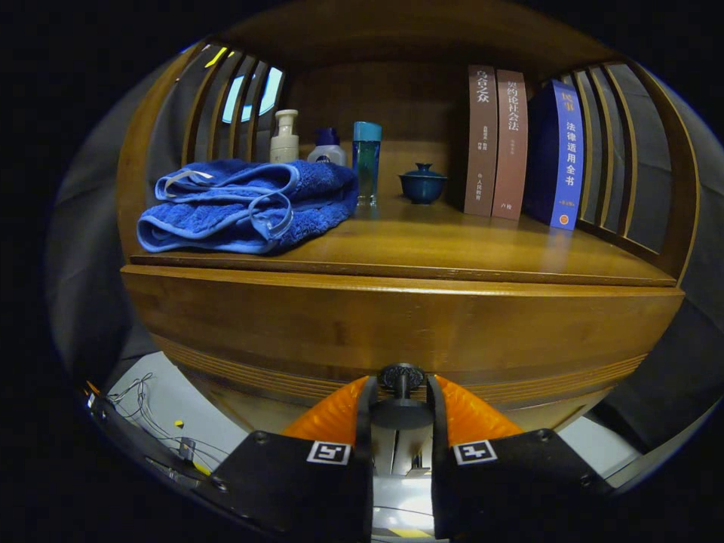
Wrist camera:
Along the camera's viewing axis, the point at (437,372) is 14.2 centimetres out.
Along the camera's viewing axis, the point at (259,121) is 36.8 centimetres out.
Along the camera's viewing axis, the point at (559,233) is 22.1 centimetres out.
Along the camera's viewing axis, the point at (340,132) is 42.3 centimetres out.
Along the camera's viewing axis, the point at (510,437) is 5.5 centimetres out.
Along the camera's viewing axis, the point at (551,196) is 24.7 centimetres out.
